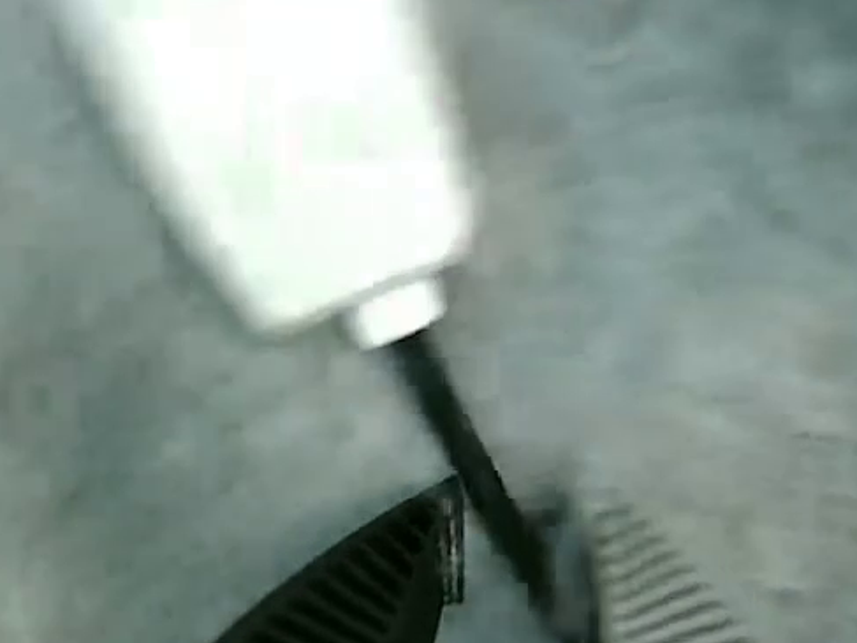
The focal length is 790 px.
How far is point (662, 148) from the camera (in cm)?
9.3
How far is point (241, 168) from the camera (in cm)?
9.6
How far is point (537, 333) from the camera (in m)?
0.103
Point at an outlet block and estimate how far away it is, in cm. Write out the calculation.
Pixel: (270, 157)
Endpoints: (143, 178), (438, 67)
Span in the image = √((438 - 143)² + (178 - 67)²) = 315 px
Real span ≈ 4.0 cm
Distance from the camera = focal length · real span / span in the image = 790 · 4.0 / 315 = 10.0 cm
